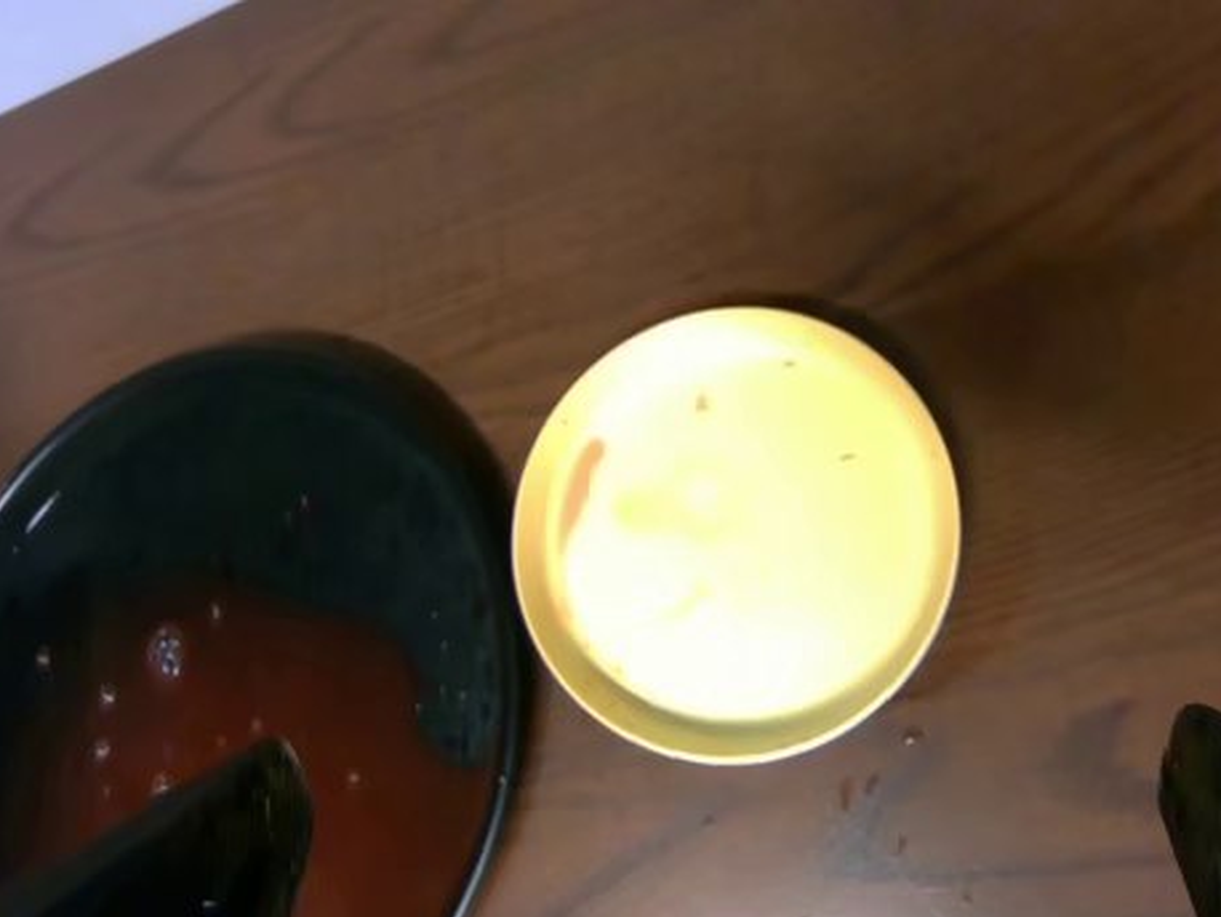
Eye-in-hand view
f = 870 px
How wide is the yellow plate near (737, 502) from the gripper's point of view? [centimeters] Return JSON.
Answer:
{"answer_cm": 18.3}
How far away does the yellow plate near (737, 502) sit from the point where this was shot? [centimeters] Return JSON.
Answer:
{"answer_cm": 37.1}
